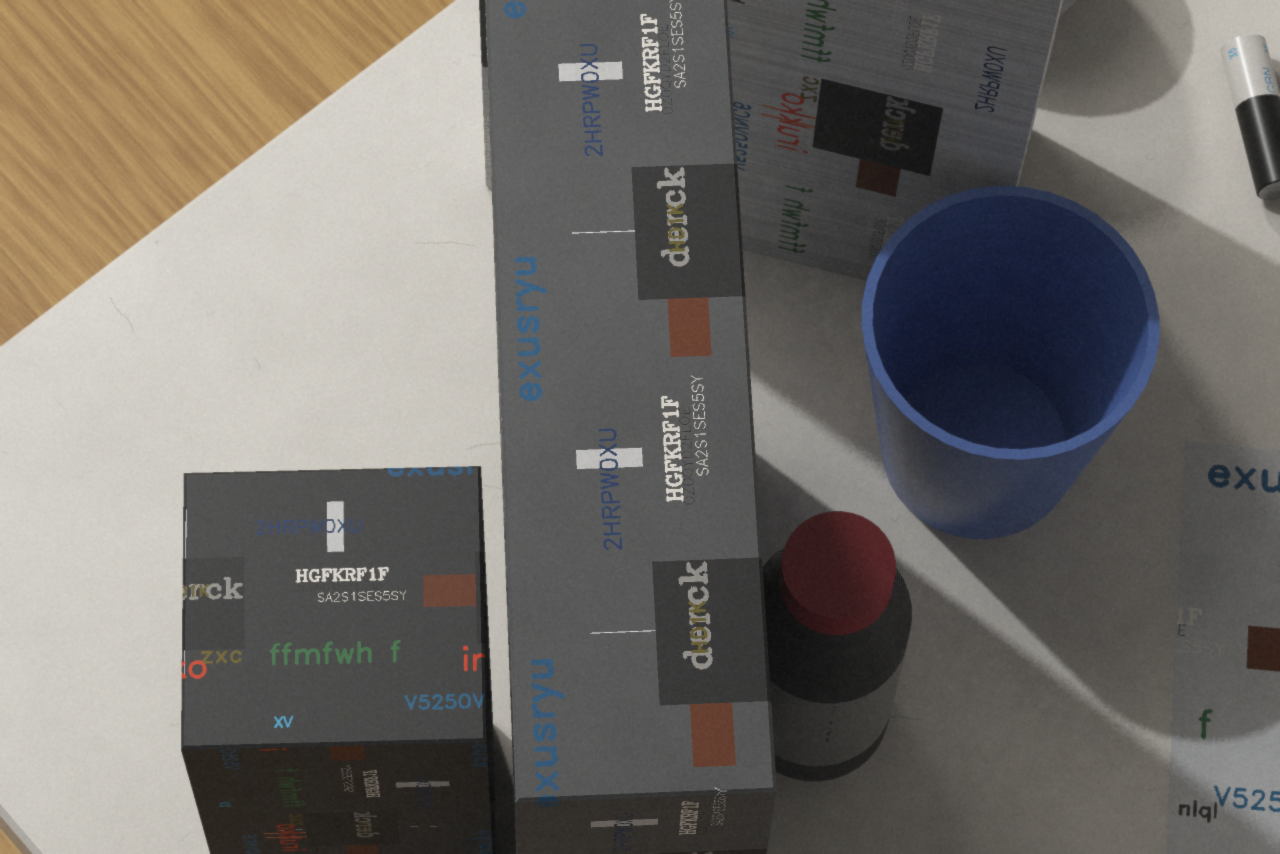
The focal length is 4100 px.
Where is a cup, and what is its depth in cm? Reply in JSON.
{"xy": [1002, 353], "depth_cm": 121.5}
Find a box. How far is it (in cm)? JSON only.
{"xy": [338, 661], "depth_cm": 97.4}
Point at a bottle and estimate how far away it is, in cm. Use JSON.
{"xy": [833, 644], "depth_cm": 108.5}
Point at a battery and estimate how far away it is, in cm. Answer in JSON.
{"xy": [1256, 108], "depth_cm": 124.4}
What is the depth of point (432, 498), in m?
0.990
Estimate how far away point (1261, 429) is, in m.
1.220
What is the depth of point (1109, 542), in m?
1.206
